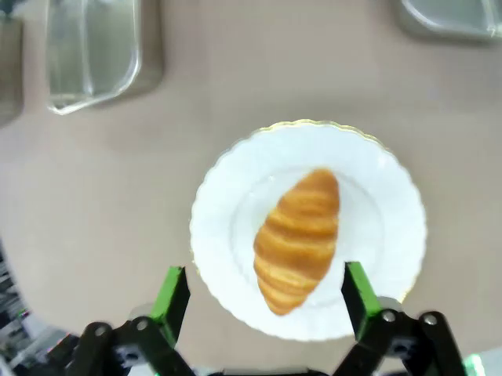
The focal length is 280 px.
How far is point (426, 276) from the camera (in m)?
0.240
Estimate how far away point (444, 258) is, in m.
0.231
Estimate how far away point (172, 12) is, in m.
0.234
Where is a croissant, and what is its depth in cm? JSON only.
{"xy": [297, 239], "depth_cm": 21.7}
